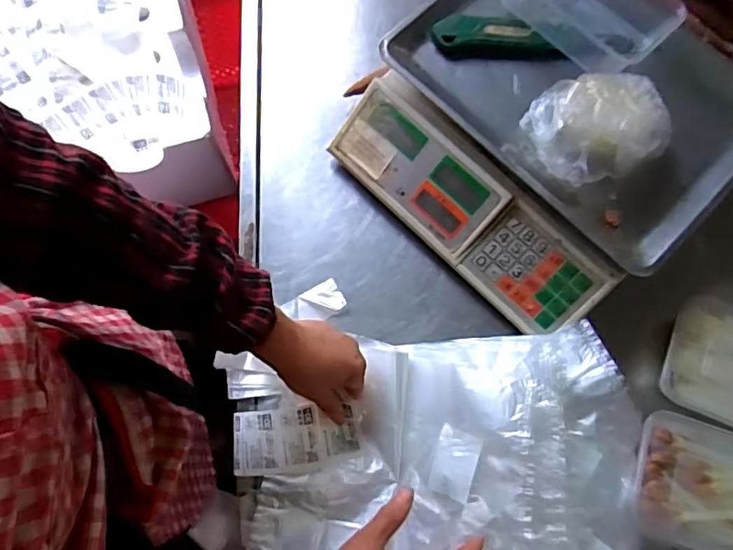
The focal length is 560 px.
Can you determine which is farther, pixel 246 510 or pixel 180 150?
pixel 180 150

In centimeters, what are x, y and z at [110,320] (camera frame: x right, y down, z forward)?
(-20.7, 3.6, 45.2)

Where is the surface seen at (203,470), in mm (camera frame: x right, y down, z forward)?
(-187, 224, 642)

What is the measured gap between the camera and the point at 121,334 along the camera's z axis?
17.57 inches

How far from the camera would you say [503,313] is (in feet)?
1.831

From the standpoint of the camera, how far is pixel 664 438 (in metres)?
0.509

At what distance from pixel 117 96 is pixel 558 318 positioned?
628 millimetres

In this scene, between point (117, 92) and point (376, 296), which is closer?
point (376, 296)

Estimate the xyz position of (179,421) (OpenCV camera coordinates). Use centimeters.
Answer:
(-14.8, 11.6, 44.1)

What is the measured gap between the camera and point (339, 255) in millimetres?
597

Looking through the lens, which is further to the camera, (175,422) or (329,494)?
(329,494)

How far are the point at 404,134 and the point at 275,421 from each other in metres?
0.310

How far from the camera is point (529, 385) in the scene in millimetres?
485

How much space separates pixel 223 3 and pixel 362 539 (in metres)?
0.906

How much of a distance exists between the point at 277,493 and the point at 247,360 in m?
0.129

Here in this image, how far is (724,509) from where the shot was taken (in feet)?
1.610

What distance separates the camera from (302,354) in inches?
18.18

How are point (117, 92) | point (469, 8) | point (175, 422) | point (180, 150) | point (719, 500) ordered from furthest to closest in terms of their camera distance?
1. point (117, 92)
2. point (180, 150)
3. point (469, 8)
4. point (719, 500)
5. point (175, 422)

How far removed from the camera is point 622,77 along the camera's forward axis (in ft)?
1.668

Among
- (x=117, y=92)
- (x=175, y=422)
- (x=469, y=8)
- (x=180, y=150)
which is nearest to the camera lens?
(x=175, y=422)

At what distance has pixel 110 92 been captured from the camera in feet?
2.462

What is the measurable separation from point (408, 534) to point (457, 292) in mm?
237

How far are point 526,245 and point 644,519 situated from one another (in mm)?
263
